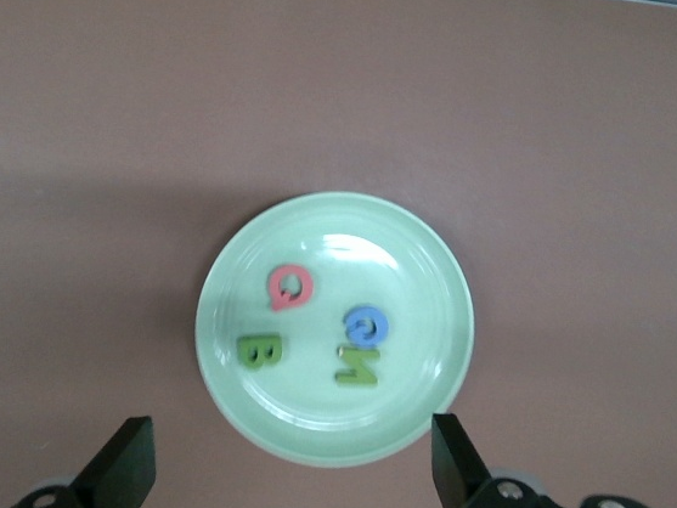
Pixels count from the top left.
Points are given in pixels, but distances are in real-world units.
spatial distance point (x=69, y=306) to point (x=311, y=343) = 182 millimetres.
measured depth of point (x=596, y=30) = 359 millimetres.
point (x=596, y=30) → point (x=483, y=292) length = 216 millimetres.
point (x=483, y=292) depth value = 369 millimetres.
point (x=221, y=49) to point (x=92, y=340) dist = 236 millimetres.
sensor-to-point (x=69, y=306) distance = 342 millimetres.
